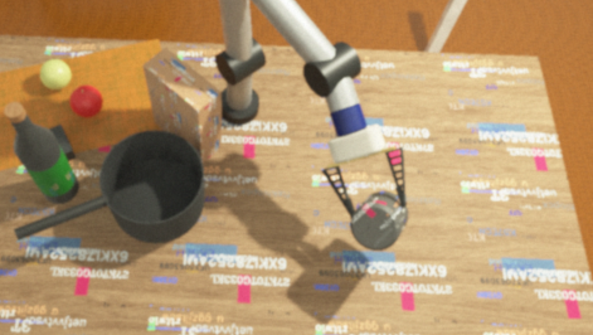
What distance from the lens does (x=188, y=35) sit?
2244 mm

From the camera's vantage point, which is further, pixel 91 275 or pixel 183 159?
pixel 183 159

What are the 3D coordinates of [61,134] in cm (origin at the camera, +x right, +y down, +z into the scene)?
(-50.1, -7.2, 116.9)

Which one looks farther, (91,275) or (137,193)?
(137,193)

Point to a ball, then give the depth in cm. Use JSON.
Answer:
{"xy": [56, 74], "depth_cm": 120.9}

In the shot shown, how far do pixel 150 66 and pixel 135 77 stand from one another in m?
0.255

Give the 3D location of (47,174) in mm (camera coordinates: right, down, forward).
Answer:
(-464, 13, 1019)

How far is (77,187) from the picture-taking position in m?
1.144

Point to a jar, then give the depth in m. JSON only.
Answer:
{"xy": [379, 221], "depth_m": 0.988}

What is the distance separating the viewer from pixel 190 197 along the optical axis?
3.845 feet

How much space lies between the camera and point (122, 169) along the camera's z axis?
115.9 cm

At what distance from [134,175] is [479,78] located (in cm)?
82.7

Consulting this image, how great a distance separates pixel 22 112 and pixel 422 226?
2.621ft

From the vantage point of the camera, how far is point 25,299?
1.041 m

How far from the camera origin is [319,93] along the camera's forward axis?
40.31 inches

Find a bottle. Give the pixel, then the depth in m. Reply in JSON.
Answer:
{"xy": [42, 156], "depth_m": 0.972}

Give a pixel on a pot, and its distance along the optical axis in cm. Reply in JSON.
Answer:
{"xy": [144, 189], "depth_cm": 116.8}

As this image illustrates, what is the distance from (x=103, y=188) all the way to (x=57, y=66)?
0.340 metres

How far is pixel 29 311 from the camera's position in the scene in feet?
3.382

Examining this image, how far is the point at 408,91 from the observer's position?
4.457 ft
